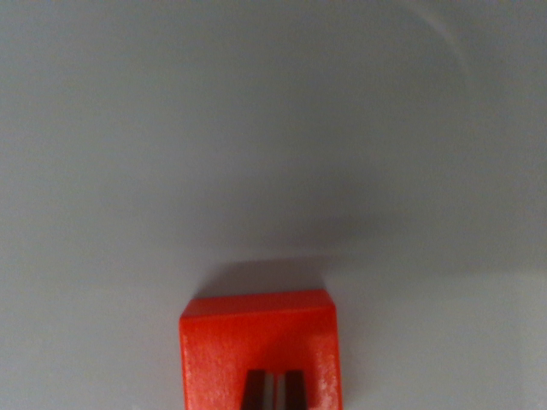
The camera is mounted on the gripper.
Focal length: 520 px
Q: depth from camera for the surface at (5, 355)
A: about 6.5 inches
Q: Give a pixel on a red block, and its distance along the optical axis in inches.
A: (260, 346), 5.9 inches
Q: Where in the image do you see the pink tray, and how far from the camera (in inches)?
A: No pink tray in view, so I can't say.
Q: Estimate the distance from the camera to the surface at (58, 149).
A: about 6.4 inches
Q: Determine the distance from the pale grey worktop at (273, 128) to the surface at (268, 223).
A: about 1.2 inches
